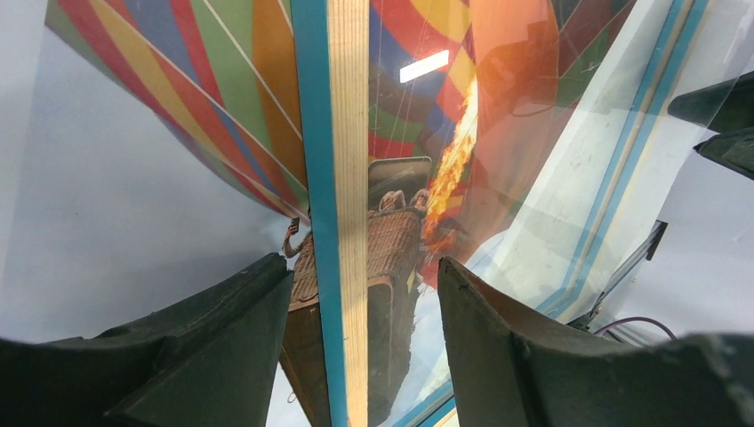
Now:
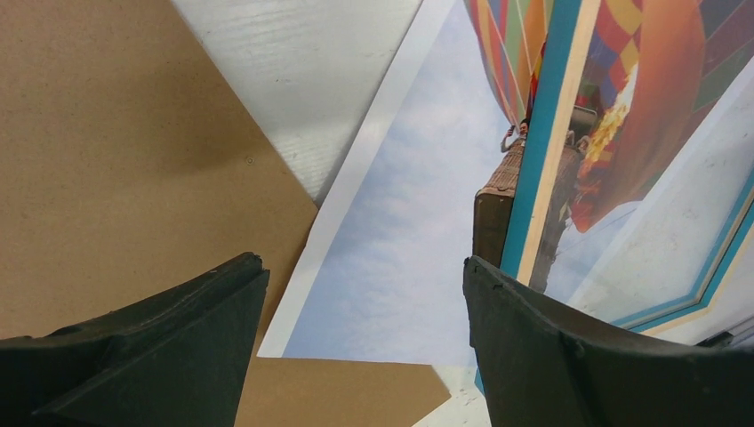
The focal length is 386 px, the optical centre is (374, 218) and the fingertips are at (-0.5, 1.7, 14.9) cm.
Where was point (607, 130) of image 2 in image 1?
[451, 172]
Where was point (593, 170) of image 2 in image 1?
[441, 222]
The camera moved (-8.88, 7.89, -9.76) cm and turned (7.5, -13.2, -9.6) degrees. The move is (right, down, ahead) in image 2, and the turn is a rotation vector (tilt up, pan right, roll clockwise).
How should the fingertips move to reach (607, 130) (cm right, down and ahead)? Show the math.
Same point in image 1: (451, 172)
Lens distortion: small
With the camera's turn undone = (451, 172) rotated by (-7.5, 13.2, 9.6) degrees = (552, 243)
Parallax in y = 243 − 130 = 113 px
Pixels from centre = 243 − 218 = 25 px
Depth = (focal length × move down − pixels from centre × move ahead) ÷ parallax = (386 × 7.89 − 25 × (-9.76)) ÷ 113 = (3045.54 − (-244)) ÷ 113 = 3289.54 ÷ 113 = 29.1 cm
Right of the camera ≈ 17.8 cm
Down from the camera ≈ -6.7 cm
From the fingertips = (right, down, depth) − fingertips = (17.8, -6.7, 29.1) − (-0.5, 1.7, 14.9) = (18.3, -8.4, 14.2) cm
Between the fingers? no
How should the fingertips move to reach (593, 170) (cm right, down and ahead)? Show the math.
Same point in image 1: (441, 222)
Lens distortion: small
With the camera's turn undone = (441, 222) rotated by (-7.5, 13.2, 9.6) degrees = (533, 295)
Parallax in y = 295 − 170 = 125 px
Pixels from centre = 295 − 218 = 77 px
Depth = (focal length × move down − pixels from centre × move ahead) ÷ parallax = (386 × 7.89 − 77 × (-9.76)) ÷ 125 = (3045.54 − (-751.52)) ÷ 125 = 3797.06 ÷ 125 = 30.4 cm
Right of the camera ≈ 17.4 cm
Down from the camera ≈ -3.8 cm
From the fingertips = (right, down, depth) − fingertips = (17.4, -3.8, 30.4) − (-0.5, 1.7, 14.9) = (17.9, -5.5, 15.5) cm
Between the fingers? no
